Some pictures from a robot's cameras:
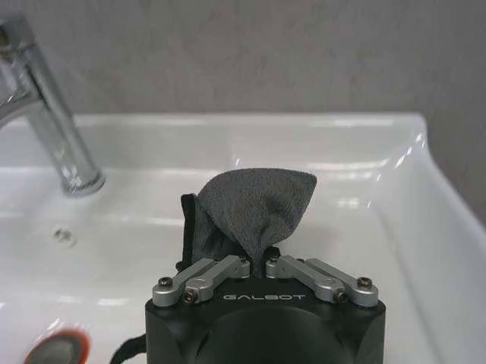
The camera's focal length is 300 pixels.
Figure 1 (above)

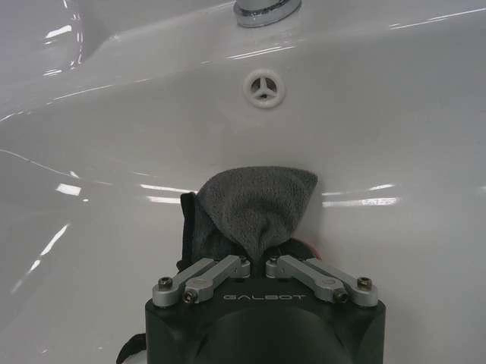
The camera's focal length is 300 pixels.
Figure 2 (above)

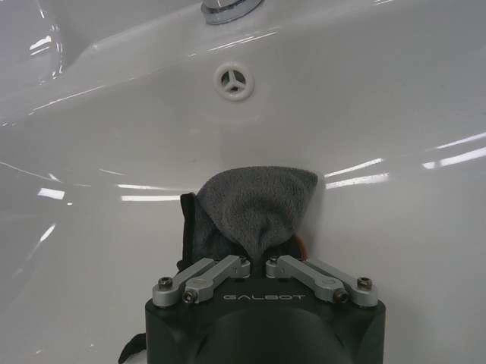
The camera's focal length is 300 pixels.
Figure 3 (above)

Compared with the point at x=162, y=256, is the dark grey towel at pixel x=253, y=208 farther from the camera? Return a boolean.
false
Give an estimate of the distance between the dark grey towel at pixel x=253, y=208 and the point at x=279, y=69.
about 9.4 cm
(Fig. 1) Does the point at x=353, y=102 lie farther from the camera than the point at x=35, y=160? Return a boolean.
false
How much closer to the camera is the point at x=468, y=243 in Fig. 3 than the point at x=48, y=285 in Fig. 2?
10.2 cm
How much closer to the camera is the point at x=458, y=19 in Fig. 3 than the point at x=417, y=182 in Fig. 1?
12.9 cm
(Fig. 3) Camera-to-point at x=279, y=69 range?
about 19.3 cm
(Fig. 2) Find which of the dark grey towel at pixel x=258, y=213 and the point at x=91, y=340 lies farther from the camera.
the point at x=91, y=340
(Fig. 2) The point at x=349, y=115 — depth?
about 19.5 cm
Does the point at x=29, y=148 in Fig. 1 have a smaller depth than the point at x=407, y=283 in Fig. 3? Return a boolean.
false
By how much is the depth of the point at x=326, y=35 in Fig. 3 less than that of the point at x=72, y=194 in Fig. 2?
12.8 cm
